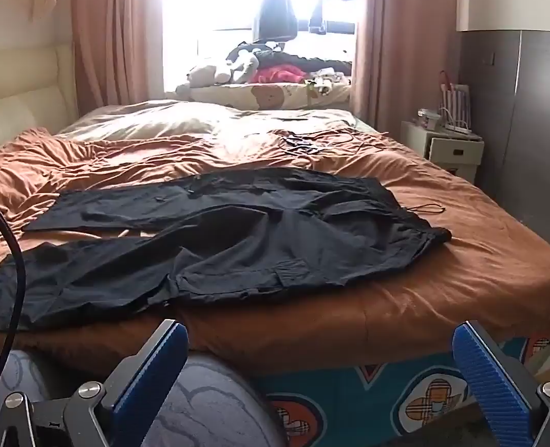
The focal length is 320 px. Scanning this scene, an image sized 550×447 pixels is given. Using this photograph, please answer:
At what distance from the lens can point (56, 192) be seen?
2.642 ft

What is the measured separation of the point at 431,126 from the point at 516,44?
75.8 centimetres

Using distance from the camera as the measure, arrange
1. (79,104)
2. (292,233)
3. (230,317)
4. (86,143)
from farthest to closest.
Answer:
(79,104), (86,143), (292,233), (230,317)

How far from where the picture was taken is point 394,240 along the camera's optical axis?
498 mm

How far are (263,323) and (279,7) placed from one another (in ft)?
7.722

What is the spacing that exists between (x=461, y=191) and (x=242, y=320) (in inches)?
27.06

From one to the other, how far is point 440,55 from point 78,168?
7.167 feet

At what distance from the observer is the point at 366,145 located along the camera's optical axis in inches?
43.67

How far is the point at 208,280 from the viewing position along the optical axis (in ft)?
1.337

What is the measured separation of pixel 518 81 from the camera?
4.181ft

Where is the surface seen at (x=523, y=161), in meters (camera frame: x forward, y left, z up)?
(1.343, -1.304, 0.356)

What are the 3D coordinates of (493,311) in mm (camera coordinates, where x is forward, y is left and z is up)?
(378, -311, -125)

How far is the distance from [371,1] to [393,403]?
2.088 metres

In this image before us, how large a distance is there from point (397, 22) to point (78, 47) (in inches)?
80.33

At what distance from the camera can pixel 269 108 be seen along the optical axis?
1971 millimetres

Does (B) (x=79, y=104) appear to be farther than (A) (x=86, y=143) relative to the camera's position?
Yes

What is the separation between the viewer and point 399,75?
5.998 ft

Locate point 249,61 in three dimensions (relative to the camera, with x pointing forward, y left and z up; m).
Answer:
(1.972, 0.197, 1.072)

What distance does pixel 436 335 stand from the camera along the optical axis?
1.201 feet

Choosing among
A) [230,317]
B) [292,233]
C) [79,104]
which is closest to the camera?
[230,317]

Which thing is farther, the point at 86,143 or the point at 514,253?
the point at 86,143

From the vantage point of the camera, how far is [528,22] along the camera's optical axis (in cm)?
108.3

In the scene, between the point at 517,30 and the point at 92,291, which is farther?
the point at 517,30
